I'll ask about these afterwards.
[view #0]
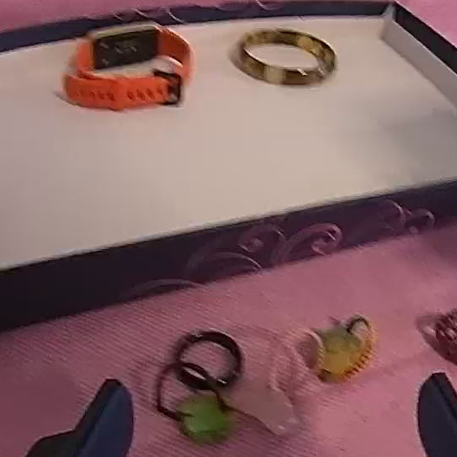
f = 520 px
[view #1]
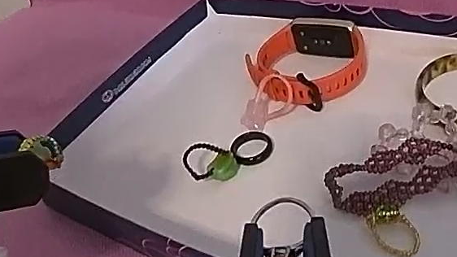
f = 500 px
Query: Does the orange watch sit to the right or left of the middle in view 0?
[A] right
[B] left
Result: B
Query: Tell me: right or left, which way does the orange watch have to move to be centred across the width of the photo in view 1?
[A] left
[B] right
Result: A
